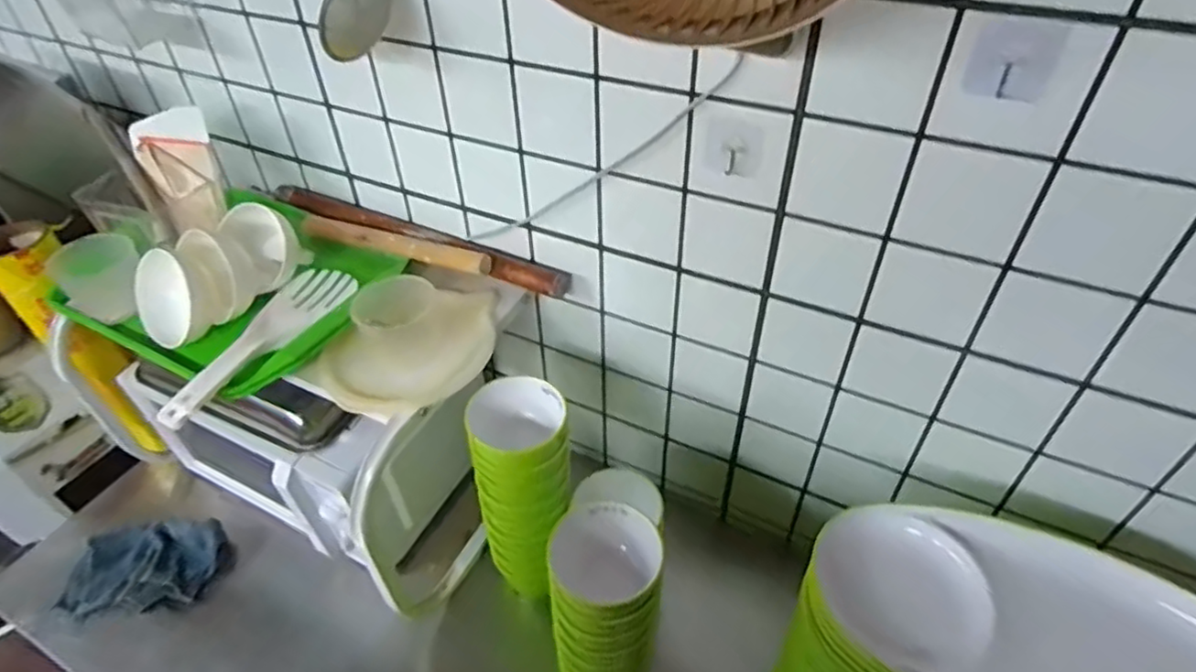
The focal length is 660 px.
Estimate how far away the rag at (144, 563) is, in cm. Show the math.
Edge pixels: (67, 579), (235, 557)
True size ≈ 24.0 cm
Apparent size = √((235 - 67)² + (579 - 557)²) = 169 px
Depth = focal length · true size / apparent size = 660 · 24.0 / 169 = 93.7 cm
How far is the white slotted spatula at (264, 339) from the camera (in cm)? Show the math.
Edge pixels: (157, 420), (348, 273)
True size ≈ 27.6 cm
Apparent size = √((348 - 157)² + (420 - 273)²) = 241 px
Depth = focal length · true size / apparent size = 660 · 27.6 / 241 = 75.6 cm
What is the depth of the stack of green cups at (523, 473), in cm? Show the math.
Edge pixels: (512, 377), (530, 599)
True size ≈ 27.4 cm
Apparent size = √((530 - 512)² + (599 - 377)²) = 223 px
Depth = focal length · true size / apparent size = 660 · 27.4 / 223 = 81.1 cm
